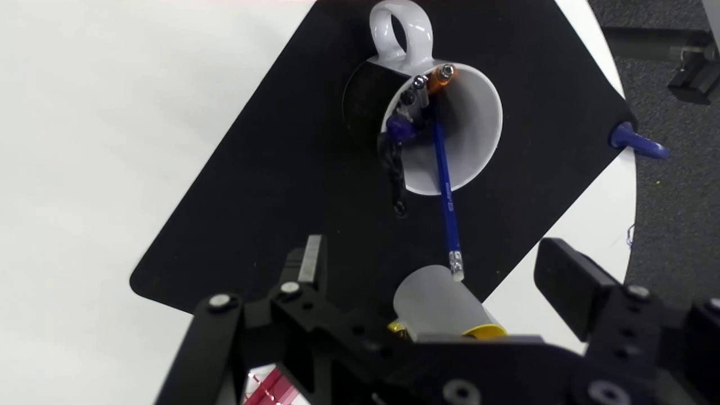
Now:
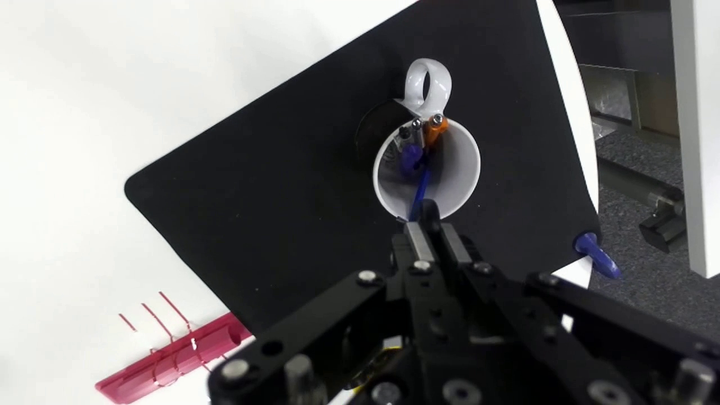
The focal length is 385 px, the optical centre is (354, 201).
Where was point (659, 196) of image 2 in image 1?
[683, 47]
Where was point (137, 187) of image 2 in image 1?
[142, 282]
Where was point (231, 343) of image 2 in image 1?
hidden
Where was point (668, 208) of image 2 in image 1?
[696, 57]
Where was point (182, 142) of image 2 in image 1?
[165, 219]
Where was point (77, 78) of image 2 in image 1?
[25, 205]
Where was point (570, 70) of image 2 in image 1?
out of view
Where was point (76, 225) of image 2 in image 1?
[104, 340]
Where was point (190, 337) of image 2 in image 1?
[263, 388]
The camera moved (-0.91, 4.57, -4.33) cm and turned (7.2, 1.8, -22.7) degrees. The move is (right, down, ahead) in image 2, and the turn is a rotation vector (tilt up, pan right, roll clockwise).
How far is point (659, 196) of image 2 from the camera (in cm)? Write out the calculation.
Match in image 1: (683, 47)
Lens distortion: small
Without the rotation = (683, 47) rotated by (-7.2, -1.8, 22.7) degrees = (679, 231)
Disparity in y = 231 − 196 = 35 px
Pixels from centre = 231 − 201 = 30 px
Depth = (focal length × move down − pixels from centre × move ahead) ÷ disparity = (385 × 4.57 − 30 × (-4.33)) ÷ 35 = (1759.45 − (-129.9)) ÷ 35 = 1889.35 ÷ 35 = 54.0 cm
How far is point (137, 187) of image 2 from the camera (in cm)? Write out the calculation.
Match in image 1: (142, 282)
Lens distortion: small
Without the rotation = (142, 282) rotated by (-7.2, -1.8, 22.7) degrees = (96, 239)
Disparity in y = 239 − 187 = 52 px
Pixels from centre = 239 − 201 = 38 px
Depth = (focal length × move down − pixels from centre × move ahead) ÷ disparity = (385 × 4.57 − 38 × (-4.33)) ÷ 52 = (1759.45 − (-164.54)) ÷ 52 = 1923.99 ÷ 52 = 37.0 cm
